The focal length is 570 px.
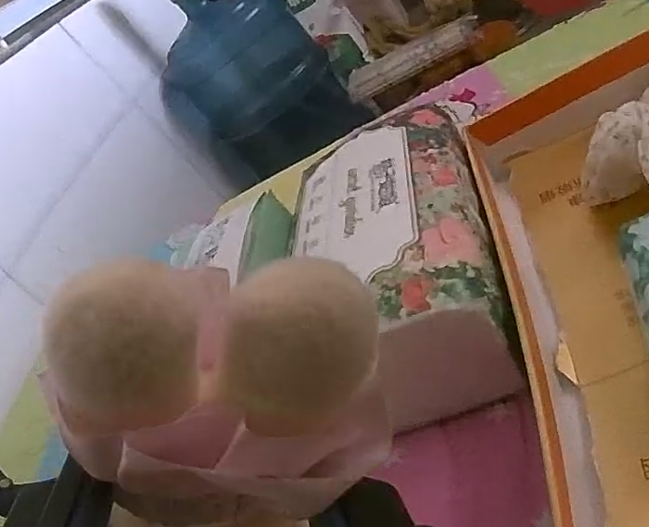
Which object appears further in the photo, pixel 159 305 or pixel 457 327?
pixel 457 327

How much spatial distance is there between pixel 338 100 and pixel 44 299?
2.166ft

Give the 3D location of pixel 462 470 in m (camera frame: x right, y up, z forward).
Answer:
(0.049, -0.070, 0.183)

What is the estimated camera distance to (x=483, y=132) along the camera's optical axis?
10.52 inches

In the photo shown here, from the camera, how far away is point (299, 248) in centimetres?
23.2

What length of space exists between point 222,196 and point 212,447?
0.958 meters

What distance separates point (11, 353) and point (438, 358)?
0.500 meters

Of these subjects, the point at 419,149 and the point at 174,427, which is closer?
the point at 174,427

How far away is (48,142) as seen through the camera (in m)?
0.690

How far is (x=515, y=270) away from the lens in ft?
0.651

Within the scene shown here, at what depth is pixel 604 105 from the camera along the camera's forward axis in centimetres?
25.0

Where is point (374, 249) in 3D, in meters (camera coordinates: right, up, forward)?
(0.017, 0.005, 0.198)

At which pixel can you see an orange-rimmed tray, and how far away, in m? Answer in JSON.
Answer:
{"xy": [522, 288], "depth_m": 0.195}

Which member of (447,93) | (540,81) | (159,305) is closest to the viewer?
(159,305)

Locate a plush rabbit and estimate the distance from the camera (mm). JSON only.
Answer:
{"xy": [216, 381], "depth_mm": 80}

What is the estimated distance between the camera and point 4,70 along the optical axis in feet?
2.177

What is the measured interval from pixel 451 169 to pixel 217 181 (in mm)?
839

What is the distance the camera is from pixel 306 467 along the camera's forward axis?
85 millimetres

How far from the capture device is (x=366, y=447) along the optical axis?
9.1 centimetres
